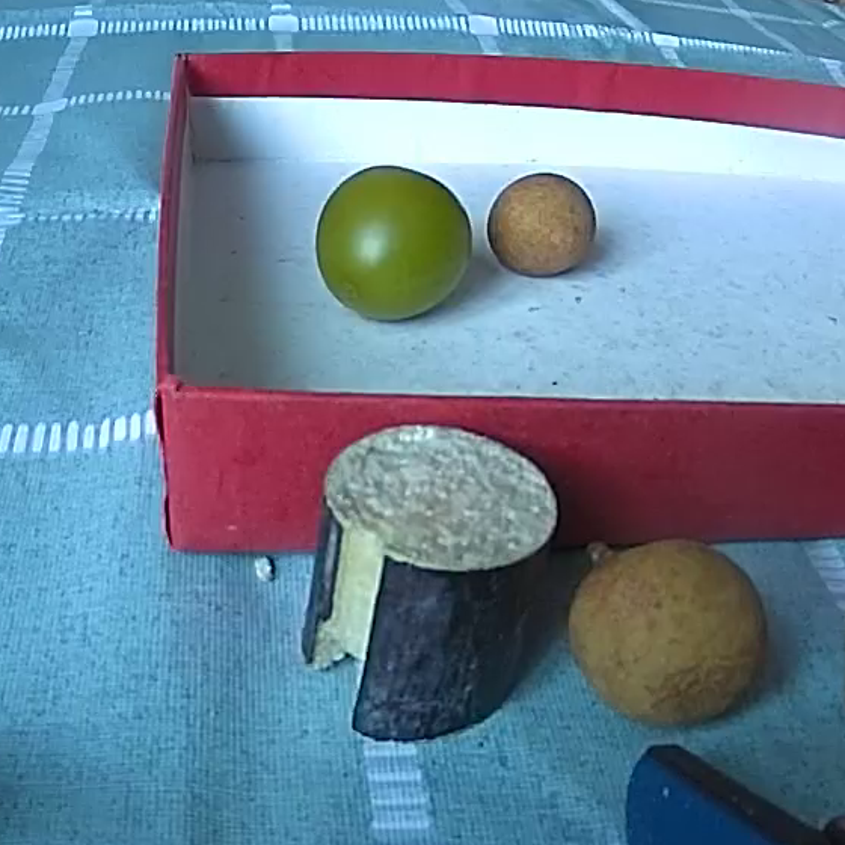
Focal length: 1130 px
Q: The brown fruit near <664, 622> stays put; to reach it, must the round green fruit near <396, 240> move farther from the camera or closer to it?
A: Closer
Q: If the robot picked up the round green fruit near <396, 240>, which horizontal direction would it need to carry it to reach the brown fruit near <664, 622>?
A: Right
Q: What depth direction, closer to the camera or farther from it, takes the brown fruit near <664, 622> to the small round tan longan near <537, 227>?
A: Farther
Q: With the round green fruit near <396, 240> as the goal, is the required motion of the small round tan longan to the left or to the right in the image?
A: Left
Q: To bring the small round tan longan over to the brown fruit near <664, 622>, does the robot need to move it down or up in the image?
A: Down
